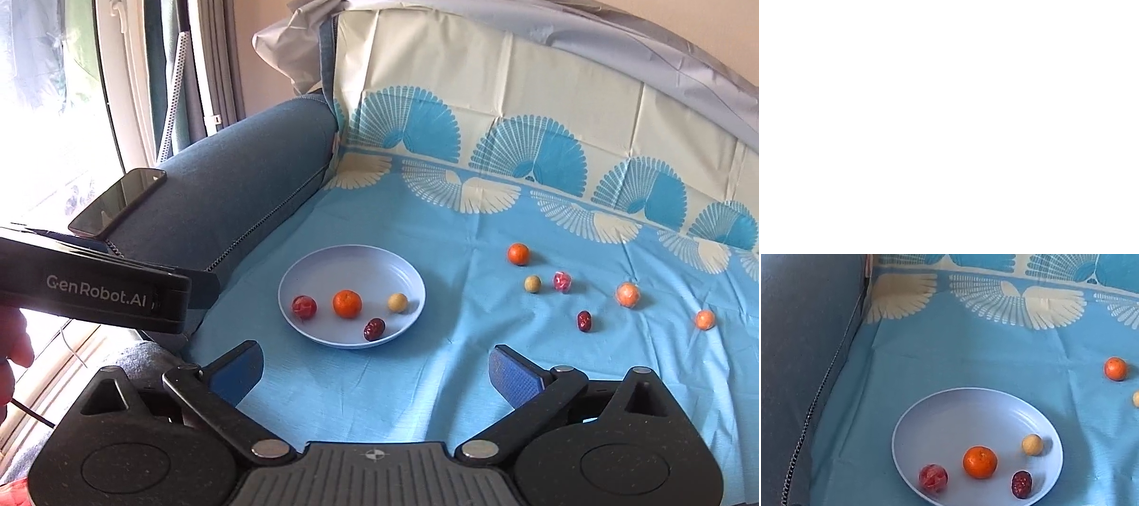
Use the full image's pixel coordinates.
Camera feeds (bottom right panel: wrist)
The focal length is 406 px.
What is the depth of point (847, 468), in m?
0.445
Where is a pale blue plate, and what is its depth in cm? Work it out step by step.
Position in the image: (935, 408)
Edge pixels: (891, 452), (1063, 452)
Apparent size = 1063 - 891 = 172 px
Actual size ≈ 19.9 cm
Distance from the camera = focal length · actual size / apparent size = 406 · 19.9 / 172 = 47.0 cm
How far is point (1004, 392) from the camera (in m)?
0.574
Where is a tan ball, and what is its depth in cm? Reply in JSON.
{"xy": [1033, 444], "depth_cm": 47.0}
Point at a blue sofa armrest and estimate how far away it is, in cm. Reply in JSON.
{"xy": [767, 320], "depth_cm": 42.6}
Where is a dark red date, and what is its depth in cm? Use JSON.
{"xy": [1020, 484], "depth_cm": 43.1}
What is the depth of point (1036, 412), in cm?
50.8
